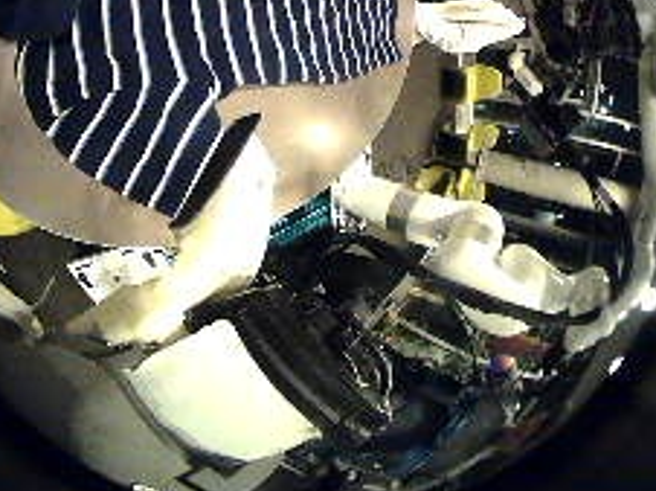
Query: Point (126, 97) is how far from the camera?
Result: Approx. 10.0 centimetres
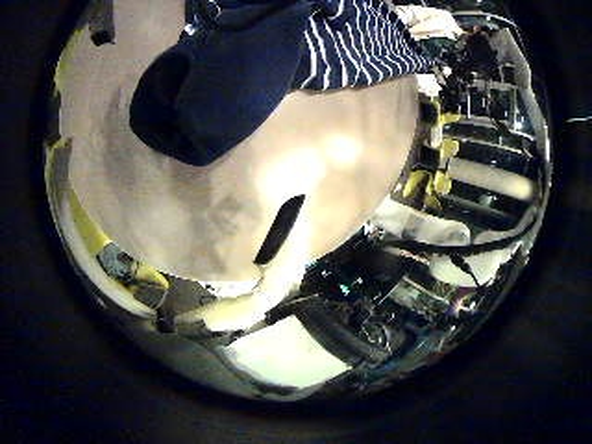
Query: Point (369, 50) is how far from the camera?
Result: Approx. 20.2 centimetres
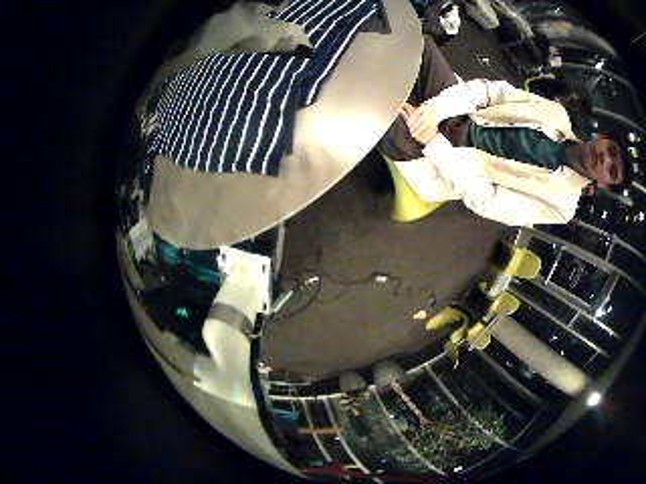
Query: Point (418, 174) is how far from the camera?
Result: Approx. 57.1 centimetres
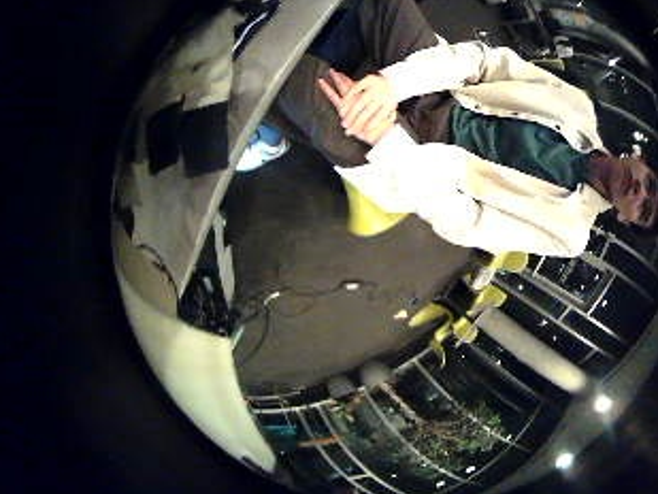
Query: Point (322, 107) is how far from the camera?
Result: Approx. 22.0 centimetres
